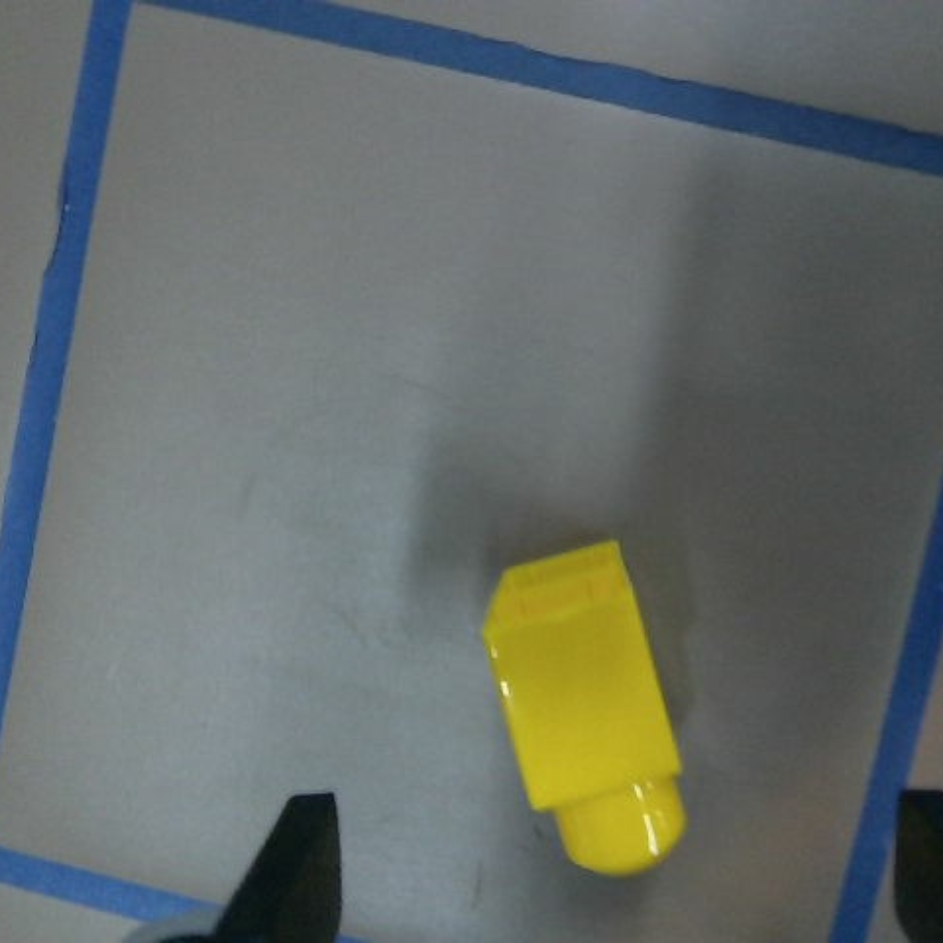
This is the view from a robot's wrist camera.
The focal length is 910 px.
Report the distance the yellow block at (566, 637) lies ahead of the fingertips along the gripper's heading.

Around 25 mm forward.

